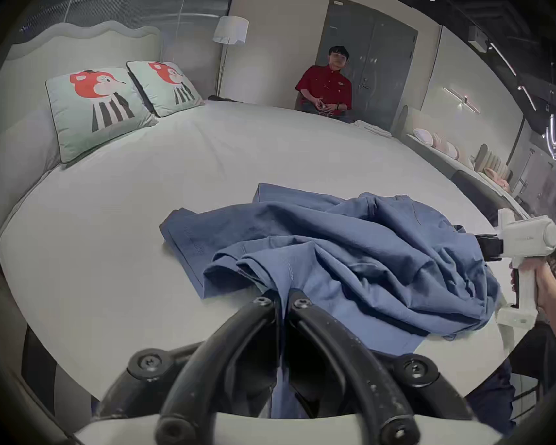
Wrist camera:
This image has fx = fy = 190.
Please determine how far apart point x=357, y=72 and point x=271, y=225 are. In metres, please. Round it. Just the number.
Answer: 3.0
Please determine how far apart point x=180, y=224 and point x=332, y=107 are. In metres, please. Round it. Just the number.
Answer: 1.6
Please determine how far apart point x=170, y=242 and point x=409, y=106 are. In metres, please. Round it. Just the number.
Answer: 3.3
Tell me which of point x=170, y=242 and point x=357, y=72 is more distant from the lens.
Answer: point x=357, y=72
